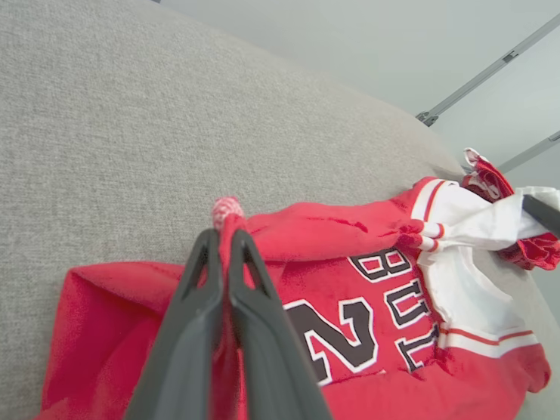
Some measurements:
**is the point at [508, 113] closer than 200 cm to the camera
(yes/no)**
yes

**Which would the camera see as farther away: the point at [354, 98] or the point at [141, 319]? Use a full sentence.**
Given the point at [354, 98] and the point at [141, 319], the farther one from the lens is the point at [354, 98].

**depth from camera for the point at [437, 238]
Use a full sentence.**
The camera is separated from the point at [437, 238] by 30.6 cm.

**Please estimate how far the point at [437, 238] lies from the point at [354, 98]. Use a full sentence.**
Taking depth into account, the point at [437, 238] and the point at [354, 98] are 25.9 cm apart.

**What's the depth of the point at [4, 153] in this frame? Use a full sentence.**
In this image, the depth of the point at [4, 153] is roughly 14.5 cm.

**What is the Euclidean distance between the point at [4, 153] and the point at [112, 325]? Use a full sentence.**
The 3D distance between the point at [4, 153] and the point at [112, 325] comes to 8.9 cm.

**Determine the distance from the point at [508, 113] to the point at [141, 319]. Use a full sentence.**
The distance from the point at [508, 113] to the point at [141, 319] is 141.5 cm.

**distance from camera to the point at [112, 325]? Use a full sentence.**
The point at [112, 325] appears at a camera distance of 13.2 cm.

